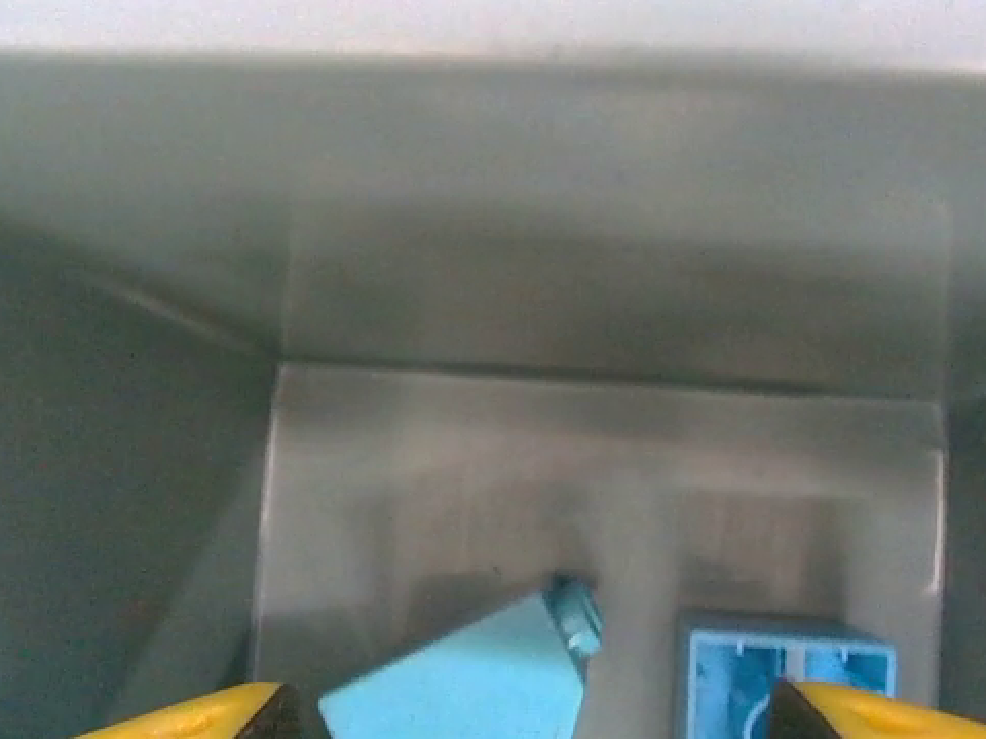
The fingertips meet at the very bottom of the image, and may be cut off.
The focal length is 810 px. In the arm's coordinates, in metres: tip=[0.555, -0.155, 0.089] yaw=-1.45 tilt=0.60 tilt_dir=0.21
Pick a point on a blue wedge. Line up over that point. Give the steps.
Blue wedge: pixel (461, 737)
Spot straight below the gripper: (544, 685)
Offset right in the image ≈ -0.013 m
Offset up in the image ≈ -0.007 m
Image right, in the arm's axes = (cos(yaw), sin(yaw)) = (cos(-1.45), sin(-1.45)) = (0.121, -0.993)
Image up, in the arm's axes = (-sin(yaw), cos(yaw)) = (0.993, 0.121)
Move = offset right × image right + offset up × image up = -0.013 × (0.121, -0.993) + (-0.007) × (0.993, 0.121) = (-0.009, 0.012) m
Target = tip + move = (0.555, -0.155) + (-0.009, 0.012) = (0.546, -0.143) m
Distance to move = √((-0.009)² + 0.012²) = 0.015 m
Lined up before moving (within 0.02 m)? 0.015 < 0.02, so yes
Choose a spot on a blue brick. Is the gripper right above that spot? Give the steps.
Blue brick: pixel (713, 723)
Spot straight below the gripper: (544, 685)
Offset right in the image ≈ 0.026 m
Offset up in the image ≈ -0.008 m
Image right, in the arm's axes = (cos(yaw), sin(yaw)) = (cos(-1.45), sin(-1.45)) = (0.121, -0.993)
Image up, in the arm's axes = (-sin(yaw), cos(yaw)) = (0.993, 0.121)
Move = offset right × image right + offset up × image up = 0.026 × (0.121, -0.993) + (-0.008) × (0.993, 0.121) = (-0.005, -0.027) m
Target = tip + move = (0.555, -0.155) + (-0.005, -0.027) = (0.550, -0.182) m
Distance to move = √((-0.005)² + (-0.027)²) = 0.027 m
Lined up (within 0.02 m)? 0.027 ≥ 0.02, so no
